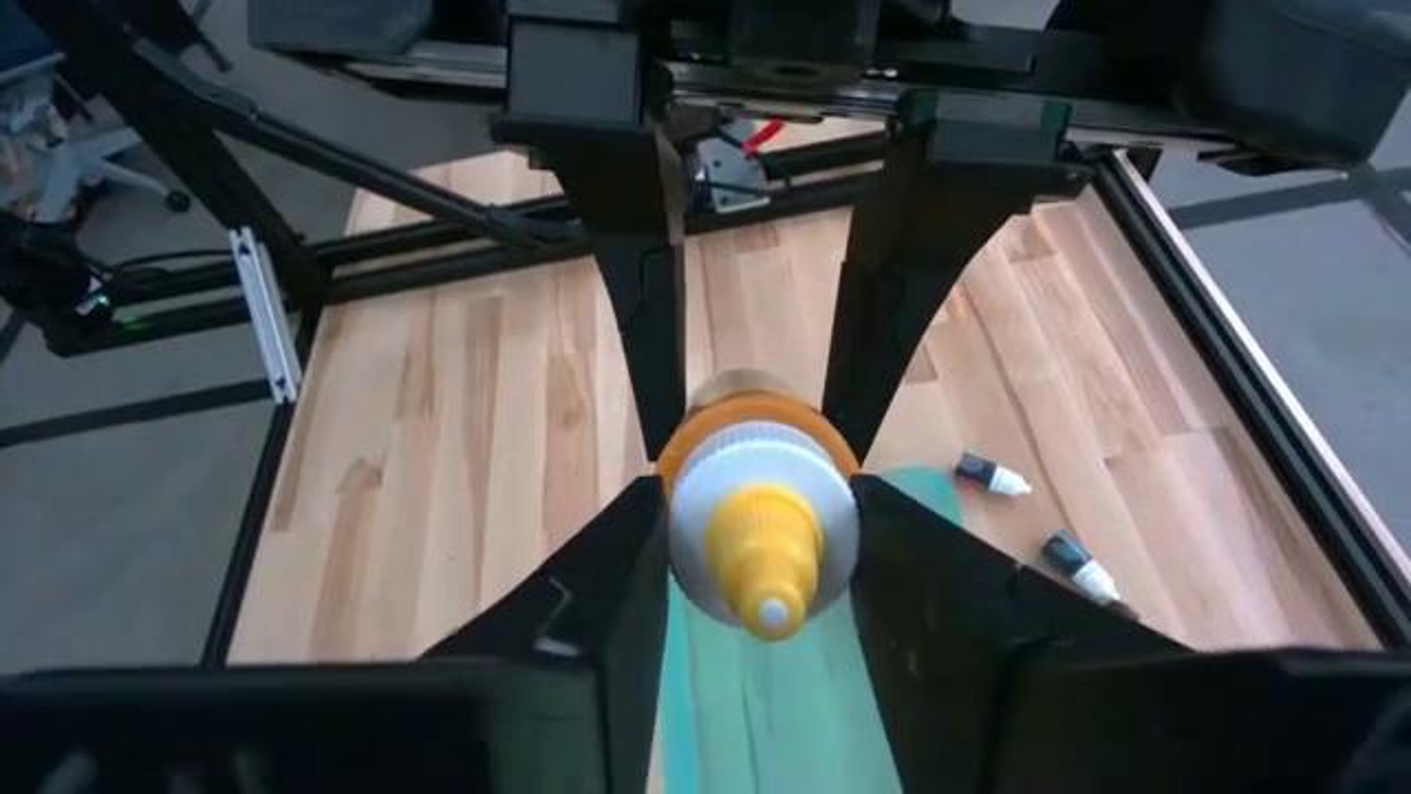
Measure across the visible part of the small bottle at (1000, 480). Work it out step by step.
Actual span ≈ 4.7 cm
Opposite edges: (960, 463), (1029, 492)
Span in the image = √((1029 - 960)² + (492 - 463)²) = 75 px
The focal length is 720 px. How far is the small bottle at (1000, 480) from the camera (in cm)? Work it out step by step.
Depth = focal length · actual span / span in the image = 720 · 4.7 / 75 = 45.1 cm
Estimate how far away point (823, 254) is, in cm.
63.1
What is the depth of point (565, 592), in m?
0.069
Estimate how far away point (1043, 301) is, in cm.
56.6
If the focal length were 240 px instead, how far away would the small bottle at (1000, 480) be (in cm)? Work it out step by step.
Depth = focal length · actual span / span in the image = 240 · 4.7 / 75 = 15.0 cm
